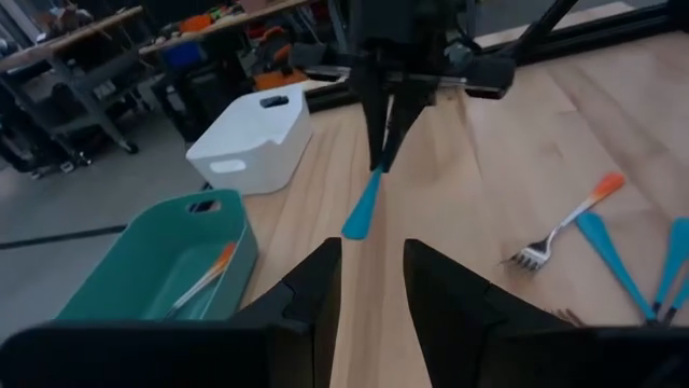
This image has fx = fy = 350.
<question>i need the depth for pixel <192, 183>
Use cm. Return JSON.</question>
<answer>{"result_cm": 243.7}</answer>
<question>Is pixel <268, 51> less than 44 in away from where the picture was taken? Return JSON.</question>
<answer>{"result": false}</answer>
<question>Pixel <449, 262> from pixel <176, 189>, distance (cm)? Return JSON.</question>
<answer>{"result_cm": 266.4}</answer>
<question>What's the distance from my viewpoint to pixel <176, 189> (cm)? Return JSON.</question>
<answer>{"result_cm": 244.9}</answer>
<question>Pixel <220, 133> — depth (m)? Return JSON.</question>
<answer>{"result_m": 0.538}</answer>
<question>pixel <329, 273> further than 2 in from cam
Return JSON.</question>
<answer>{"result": true}</answer>
